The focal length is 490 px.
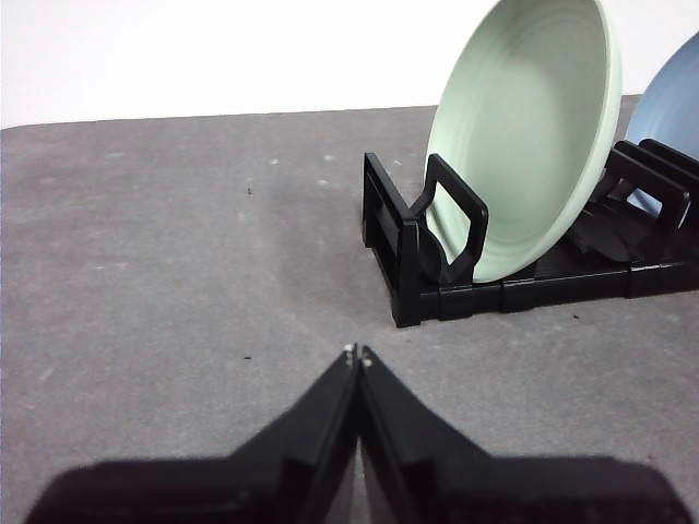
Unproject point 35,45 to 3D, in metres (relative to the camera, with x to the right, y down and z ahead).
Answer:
(-0.411, -0.278, 0.633)

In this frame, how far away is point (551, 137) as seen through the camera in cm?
31.4

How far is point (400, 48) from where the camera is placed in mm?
722

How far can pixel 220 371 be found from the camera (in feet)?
0.95

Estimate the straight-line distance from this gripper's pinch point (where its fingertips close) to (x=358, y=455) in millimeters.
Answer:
126

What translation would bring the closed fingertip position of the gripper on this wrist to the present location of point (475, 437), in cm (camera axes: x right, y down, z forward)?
(5.9, 6.0, 13.2)

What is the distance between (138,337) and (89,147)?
383mm

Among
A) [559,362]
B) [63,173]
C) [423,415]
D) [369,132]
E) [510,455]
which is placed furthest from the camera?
[369,132]

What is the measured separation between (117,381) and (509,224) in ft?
0.87

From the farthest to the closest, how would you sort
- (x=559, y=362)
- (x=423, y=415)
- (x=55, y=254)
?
(x=55, y=254)
(x=559, y=362)
(x=423, y=415)

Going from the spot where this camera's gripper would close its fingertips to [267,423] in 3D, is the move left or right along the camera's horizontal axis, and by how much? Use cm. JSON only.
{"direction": "left", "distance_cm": 4.9}

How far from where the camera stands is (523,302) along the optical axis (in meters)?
0.34

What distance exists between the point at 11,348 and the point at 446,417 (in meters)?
0.26

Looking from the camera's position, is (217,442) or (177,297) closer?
(217,442)

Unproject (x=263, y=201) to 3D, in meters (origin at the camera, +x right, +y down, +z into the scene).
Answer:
(-0.091, -0.060, 0.482)

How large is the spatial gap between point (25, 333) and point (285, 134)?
0.41m

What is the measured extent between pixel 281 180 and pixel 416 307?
0.26 meters

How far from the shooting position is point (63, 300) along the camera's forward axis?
1.130ft

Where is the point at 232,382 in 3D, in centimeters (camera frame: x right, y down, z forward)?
(-7.2, 6.9, 28.4)

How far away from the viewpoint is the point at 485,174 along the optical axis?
0.38 meters

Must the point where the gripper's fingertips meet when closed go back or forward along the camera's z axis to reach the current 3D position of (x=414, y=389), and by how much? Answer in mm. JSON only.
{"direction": "forward", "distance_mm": 159}

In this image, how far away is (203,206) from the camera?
468mm

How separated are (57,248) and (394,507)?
41.0cm

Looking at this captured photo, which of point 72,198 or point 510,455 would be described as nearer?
point 510,455

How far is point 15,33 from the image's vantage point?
2.039 feet

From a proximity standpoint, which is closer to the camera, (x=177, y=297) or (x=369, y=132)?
(x=177, y=297)

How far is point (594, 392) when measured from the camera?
28.1 cm
